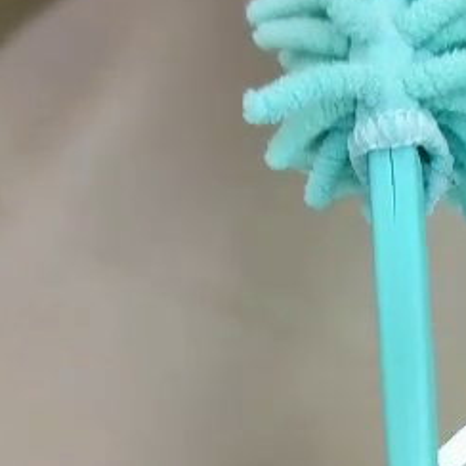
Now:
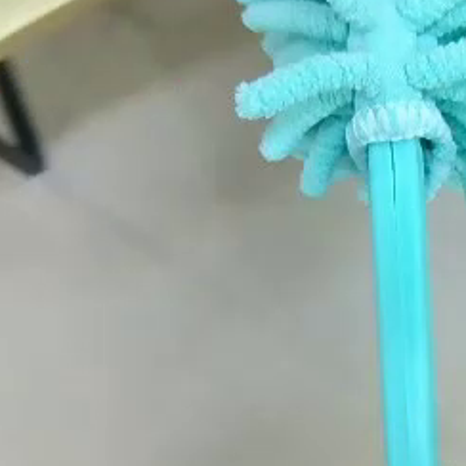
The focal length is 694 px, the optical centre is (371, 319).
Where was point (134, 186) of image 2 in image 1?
out of view
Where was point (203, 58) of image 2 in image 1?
[0, 46]
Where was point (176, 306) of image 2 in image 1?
[5, 251]
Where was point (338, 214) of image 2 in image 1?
[125, 145]
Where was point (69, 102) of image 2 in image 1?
out of view
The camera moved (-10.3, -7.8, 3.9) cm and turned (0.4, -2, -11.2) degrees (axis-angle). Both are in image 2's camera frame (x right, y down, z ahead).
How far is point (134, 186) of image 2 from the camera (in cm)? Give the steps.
Match in image 1: out of view, so can't triangulate
Estimated depth: about 37.5 cm
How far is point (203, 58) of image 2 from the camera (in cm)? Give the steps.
Match in image 1: (0, 46)
Lens distortion: too large to triangulate
Estimated depth: about 37.9 cm
